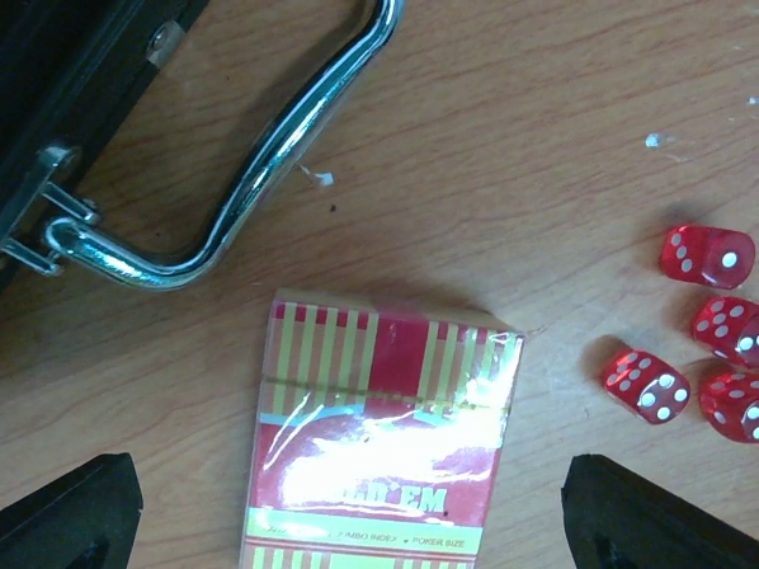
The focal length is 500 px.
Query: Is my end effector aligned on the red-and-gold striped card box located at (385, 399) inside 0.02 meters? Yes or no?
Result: Yes
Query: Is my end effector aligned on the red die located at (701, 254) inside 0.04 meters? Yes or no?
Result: No
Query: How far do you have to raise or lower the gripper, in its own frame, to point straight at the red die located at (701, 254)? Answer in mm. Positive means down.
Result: -28
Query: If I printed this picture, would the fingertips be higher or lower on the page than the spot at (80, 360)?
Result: Lower
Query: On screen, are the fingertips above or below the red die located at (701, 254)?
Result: Below
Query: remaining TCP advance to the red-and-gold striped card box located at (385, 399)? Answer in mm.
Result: 33
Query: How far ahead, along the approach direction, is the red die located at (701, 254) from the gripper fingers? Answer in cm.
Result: 5.6
